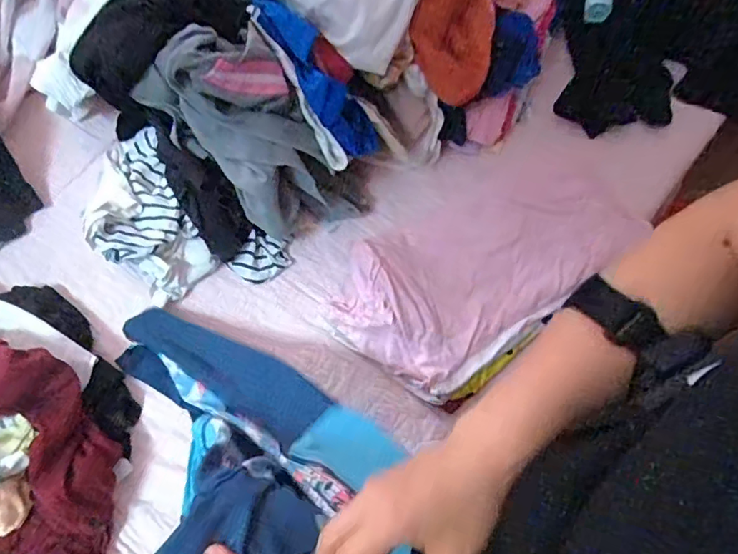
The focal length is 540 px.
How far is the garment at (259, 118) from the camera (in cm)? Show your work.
Edge pixels: (171, 39), (339, 215)
Real span ≈ 31.5 cm
Span in the image = √((339 - 171)² + (215 - 39)²) = 243 px
Depth = focal length × real span / span in the image = 540 × 31.5 / 243 = 70.0 cm
